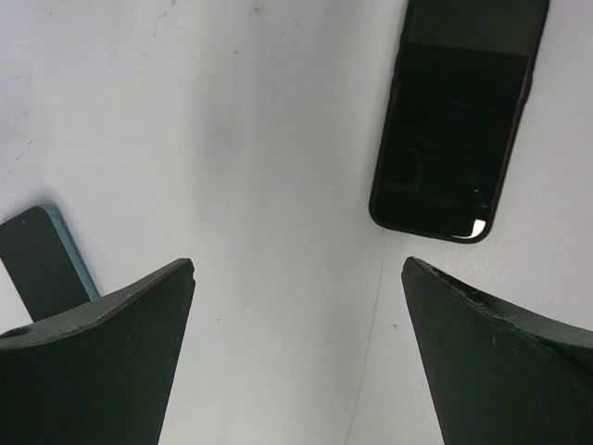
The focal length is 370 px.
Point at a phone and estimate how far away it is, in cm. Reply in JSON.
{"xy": [466, 56], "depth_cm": 20.9}
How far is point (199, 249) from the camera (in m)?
0.28
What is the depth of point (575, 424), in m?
0.06
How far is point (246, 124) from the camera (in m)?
0.26
